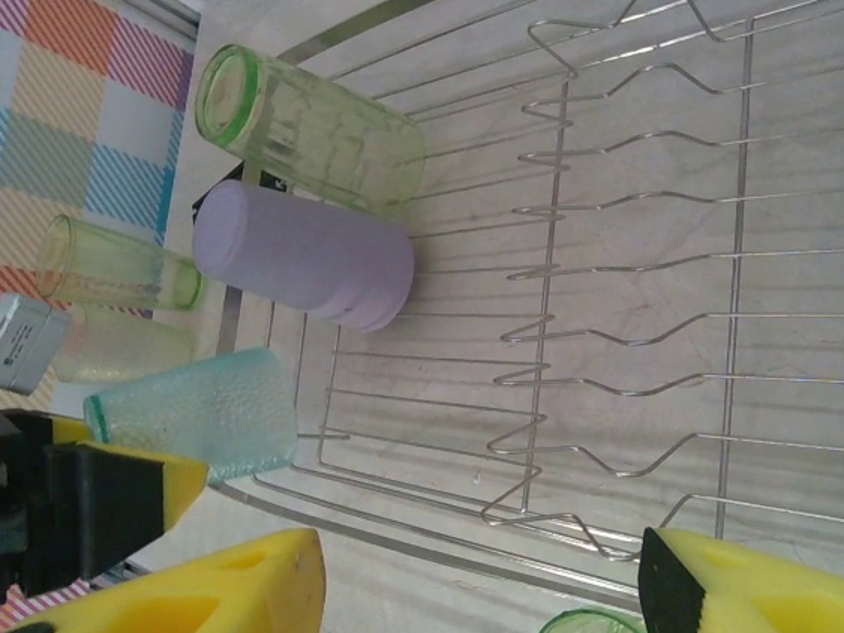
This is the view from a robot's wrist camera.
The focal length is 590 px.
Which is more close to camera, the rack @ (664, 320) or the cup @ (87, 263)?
rack

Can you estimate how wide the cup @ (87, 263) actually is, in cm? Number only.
7.3

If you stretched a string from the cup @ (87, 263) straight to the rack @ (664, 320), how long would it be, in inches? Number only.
20.6

